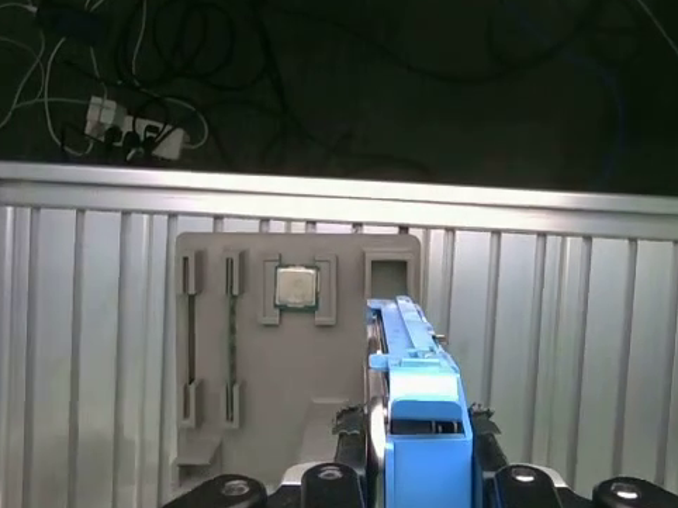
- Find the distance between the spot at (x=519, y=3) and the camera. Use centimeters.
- The spot at (x=519, y=3) sits about 123.0 centimeters away.
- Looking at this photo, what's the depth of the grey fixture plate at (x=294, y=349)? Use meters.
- Looks like 0.473 meters.
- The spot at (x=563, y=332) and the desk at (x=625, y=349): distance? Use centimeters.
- Roughly 5.6 centimeters in a straight line.
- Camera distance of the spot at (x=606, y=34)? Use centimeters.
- Estimated at 122.9 centimeters.
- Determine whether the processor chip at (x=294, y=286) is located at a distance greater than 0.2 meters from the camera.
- Yes.
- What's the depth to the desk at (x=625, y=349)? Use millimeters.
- Depth: 467 millimeters.
